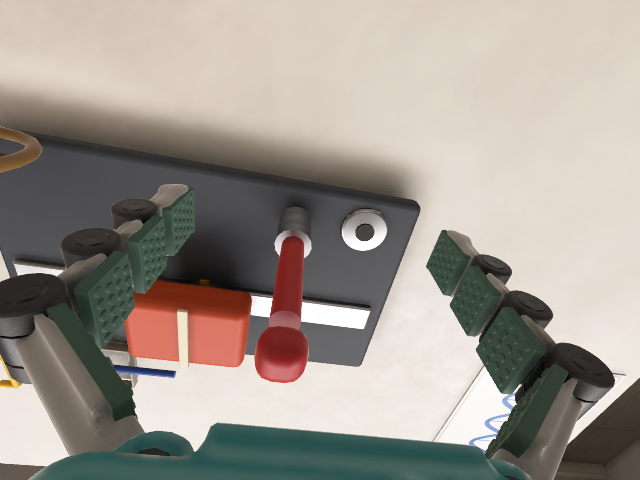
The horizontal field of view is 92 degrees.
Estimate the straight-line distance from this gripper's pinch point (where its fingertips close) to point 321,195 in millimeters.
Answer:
194

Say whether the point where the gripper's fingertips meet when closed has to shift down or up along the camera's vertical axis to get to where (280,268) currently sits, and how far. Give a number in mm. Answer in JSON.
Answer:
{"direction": "down", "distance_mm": 28}

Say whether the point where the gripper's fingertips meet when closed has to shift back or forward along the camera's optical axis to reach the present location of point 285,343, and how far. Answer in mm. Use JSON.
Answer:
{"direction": "forward", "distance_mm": 27}

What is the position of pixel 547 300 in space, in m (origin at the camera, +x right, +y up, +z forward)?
(0.345, -0.092, 0.471)

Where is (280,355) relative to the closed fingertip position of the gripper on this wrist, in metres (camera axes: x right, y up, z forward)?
(-0.022, -0.070, 0.023)

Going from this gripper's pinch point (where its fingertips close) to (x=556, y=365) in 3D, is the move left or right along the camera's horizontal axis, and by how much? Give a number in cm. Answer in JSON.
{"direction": "right", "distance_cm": 6.5}

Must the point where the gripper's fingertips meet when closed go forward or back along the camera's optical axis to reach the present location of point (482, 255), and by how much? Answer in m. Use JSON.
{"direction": "back", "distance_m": 0.018}

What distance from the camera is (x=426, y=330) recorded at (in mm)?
497

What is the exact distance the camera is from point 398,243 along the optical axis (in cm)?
37.1

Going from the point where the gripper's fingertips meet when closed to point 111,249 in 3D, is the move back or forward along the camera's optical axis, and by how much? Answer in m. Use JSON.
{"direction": "back", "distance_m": 0.060}

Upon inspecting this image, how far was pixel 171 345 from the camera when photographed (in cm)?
34.3

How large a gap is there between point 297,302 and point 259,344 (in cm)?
4.6

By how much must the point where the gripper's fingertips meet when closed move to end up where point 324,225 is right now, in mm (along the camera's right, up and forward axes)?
(6, 12, 207)

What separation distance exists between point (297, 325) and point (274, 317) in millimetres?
17

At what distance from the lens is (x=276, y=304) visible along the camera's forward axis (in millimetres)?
213

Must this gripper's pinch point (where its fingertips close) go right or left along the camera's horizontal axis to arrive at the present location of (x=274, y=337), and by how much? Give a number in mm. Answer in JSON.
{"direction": "left", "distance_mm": 26}

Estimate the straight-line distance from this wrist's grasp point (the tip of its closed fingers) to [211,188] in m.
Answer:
0.222

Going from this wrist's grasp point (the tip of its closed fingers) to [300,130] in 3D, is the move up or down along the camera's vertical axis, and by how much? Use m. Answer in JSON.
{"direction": "up", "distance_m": 0.115}

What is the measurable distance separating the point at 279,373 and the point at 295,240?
0.442 feet

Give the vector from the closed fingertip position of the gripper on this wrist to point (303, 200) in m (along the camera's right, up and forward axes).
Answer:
(-0.018, 0.038, 0.192)
